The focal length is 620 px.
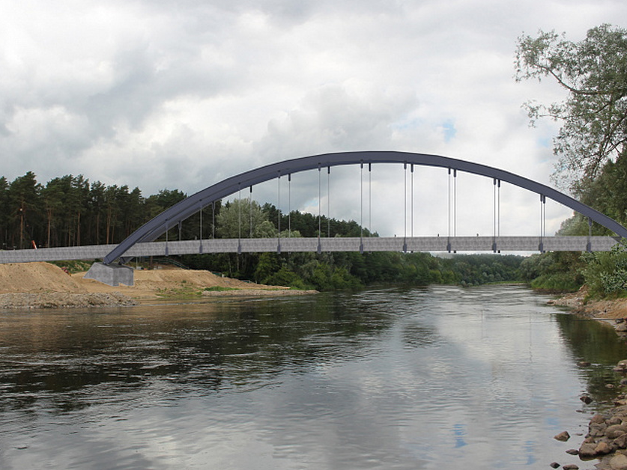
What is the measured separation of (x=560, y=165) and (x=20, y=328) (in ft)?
102

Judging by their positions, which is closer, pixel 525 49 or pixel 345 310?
pixel 525 49

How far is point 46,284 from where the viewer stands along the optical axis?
6103 centimetres

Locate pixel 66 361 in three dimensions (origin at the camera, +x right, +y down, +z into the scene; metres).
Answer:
(-8.39, 4.29, 20.40)

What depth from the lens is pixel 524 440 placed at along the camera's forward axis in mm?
11335

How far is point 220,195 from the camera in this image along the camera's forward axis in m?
68.3

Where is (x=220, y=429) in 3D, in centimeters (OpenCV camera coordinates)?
(-183, 381, 1205)

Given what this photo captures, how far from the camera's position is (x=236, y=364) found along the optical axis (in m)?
20.5

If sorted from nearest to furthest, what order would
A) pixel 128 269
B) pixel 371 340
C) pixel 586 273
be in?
pixel 371 340, pixel 586 273, pixel 128 269

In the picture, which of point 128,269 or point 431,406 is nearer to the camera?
point 431,406

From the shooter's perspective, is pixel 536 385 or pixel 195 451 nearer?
pixel 195 451

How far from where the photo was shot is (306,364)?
67.4ft

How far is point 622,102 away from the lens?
111ft

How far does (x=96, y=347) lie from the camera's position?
24.2 metres

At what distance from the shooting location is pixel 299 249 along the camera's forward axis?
2699 inches

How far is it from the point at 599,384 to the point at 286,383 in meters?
8.08

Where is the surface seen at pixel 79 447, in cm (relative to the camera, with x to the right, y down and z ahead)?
(-410, 373, 1059)

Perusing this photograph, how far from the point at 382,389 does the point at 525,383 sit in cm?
401

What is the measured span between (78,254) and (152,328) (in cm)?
4105

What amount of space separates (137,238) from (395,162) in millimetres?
30135

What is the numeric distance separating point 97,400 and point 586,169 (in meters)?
30.9

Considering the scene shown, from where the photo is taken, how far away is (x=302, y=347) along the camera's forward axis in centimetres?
2508

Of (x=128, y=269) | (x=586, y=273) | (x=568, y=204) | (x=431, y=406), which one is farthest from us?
(x=128, y=269)
